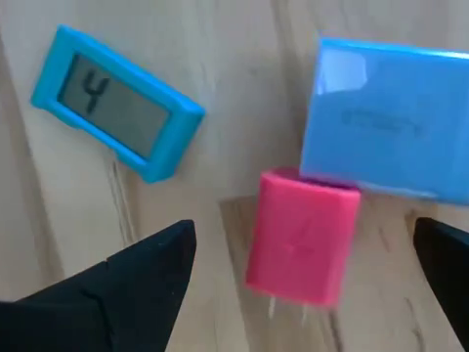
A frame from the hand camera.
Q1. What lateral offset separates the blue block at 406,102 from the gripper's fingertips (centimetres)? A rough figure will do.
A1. 3 centimetres right.

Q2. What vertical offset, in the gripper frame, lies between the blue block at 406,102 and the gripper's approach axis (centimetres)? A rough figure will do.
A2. 4 centimetres up.

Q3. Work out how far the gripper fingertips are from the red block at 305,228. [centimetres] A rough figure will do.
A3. 1 centimetre.

